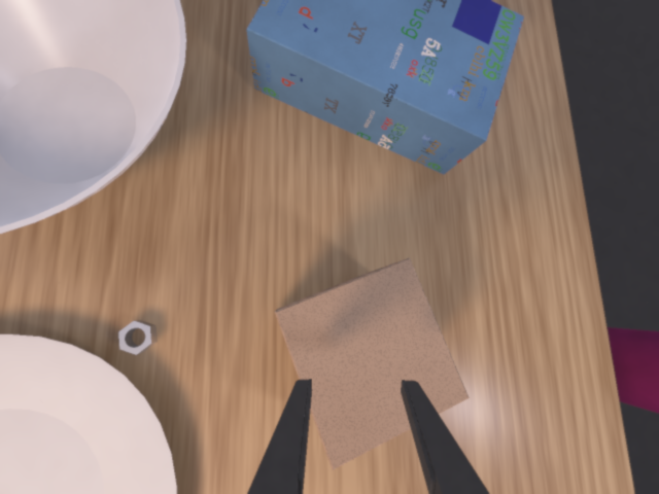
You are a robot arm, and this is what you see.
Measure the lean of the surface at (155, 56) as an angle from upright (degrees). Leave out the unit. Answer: 36
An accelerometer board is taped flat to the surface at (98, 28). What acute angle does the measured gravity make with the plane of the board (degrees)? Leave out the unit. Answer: 37
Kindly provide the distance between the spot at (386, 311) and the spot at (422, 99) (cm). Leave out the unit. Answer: 14.8
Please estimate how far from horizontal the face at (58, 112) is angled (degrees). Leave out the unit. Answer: 0
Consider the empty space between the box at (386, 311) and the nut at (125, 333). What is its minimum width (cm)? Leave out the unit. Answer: 8.5
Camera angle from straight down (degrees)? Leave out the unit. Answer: 13
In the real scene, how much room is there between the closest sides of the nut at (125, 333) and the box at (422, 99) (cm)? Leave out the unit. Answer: 20.1
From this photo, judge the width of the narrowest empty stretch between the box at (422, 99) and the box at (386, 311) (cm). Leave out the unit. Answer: 10.6
